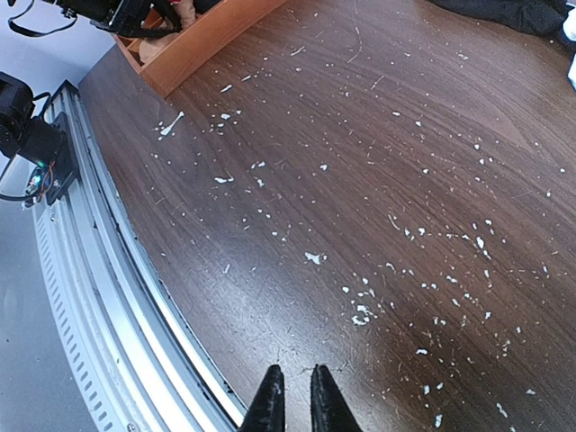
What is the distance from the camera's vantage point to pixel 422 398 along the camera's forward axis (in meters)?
0.147

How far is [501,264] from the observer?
15.8 centimetres

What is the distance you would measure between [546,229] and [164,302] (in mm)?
287

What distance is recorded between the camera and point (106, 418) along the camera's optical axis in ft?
0.654

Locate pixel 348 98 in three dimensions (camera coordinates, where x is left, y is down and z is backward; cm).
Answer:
(-4.6, -9.3, -23.3)

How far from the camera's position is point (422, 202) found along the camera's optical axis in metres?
0.188

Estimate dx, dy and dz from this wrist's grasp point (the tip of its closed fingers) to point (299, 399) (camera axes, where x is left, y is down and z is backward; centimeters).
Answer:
(-0.3, 6.3, -7.8)

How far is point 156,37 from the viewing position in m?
0.276

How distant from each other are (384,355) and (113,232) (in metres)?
0.265

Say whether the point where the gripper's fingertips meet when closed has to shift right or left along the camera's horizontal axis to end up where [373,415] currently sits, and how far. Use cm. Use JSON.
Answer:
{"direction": "right", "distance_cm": 4.8}

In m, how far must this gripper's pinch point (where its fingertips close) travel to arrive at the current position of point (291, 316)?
0.099

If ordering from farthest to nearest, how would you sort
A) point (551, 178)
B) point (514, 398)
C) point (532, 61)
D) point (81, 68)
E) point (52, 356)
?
1. point (81, 68)
2. point (52, 356)
3. point (532, 61)
4. point (551, 178)
5. point (514, 398)

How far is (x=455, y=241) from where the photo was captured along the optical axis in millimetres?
173

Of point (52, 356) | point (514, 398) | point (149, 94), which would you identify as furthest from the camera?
point (149, 94)

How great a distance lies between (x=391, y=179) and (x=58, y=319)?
0.360 m

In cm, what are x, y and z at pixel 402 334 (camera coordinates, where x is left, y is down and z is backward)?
(-6.6, 7.2, -16.5)

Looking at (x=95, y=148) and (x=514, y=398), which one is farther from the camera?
(x=95, y=148)

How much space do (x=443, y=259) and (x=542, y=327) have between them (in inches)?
3.24

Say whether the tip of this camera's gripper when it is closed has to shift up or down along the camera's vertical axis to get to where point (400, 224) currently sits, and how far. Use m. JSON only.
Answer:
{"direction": "up", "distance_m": 0.048}

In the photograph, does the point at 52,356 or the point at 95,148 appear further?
the point at 95,148

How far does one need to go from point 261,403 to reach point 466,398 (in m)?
0.145

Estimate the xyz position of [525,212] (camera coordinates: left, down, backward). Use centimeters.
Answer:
(-15.4, -0.1, -16.1)

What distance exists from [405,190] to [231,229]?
0.420 feet

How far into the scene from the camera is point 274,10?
312 millimetres

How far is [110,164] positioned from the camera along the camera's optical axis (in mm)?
308

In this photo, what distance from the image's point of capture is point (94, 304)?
24.6 cm
